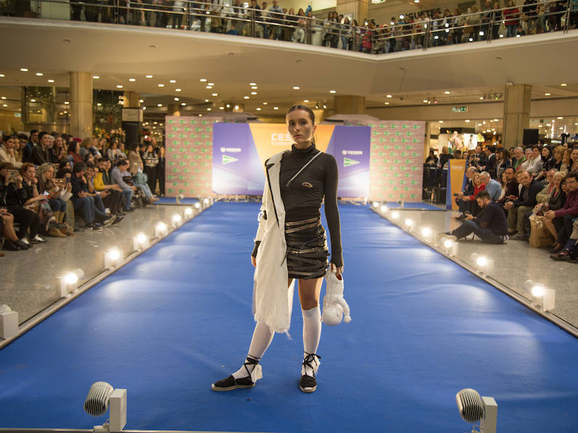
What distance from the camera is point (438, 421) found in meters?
2.71

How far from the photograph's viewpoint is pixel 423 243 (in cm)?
833

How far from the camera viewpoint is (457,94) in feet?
73.7

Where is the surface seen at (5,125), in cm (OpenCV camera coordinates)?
(-1705, -545, 3261)

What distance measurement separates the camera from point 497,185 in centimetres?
941

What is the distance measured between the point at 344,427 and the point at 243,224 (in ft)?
24.6

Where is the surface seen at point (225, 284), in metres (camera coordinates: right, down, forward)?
(-0.63, 0.68, 5.43)

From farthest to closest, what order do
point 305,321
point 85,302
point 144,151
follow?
point 144,151 > point 85,302 > point 305,321

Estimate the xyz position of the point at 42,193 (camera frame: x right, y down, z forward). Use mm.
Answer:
(-3536, -327, 7804)

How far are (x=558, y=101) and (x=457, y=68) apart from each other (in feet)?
25.5

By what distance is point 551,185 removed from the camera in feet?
28.1

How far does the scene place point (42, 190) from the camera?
7858 millimetres

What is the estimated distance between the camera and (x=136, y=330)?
3973 millimetres

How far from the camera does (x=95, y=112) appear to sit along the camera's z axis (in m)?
24.3

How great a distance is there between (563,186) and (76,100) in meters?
14.4

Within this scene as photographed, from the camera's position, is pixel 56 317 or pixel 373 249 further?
pixel 373 249

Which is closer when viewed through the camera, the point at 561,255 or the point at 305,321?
the point at 305,321

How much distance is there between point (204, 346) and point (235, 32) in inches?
533

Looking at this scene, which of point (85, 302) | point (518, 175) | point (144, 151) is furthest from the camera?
point (144, 151)

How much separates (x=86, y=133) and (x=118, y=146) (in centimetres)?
466

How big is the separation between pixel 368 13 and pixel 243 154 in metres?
12.7

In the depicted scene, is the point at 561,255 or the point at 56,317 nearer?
the point at 56,317

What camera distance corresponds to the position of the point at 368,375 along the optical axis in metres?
3.26
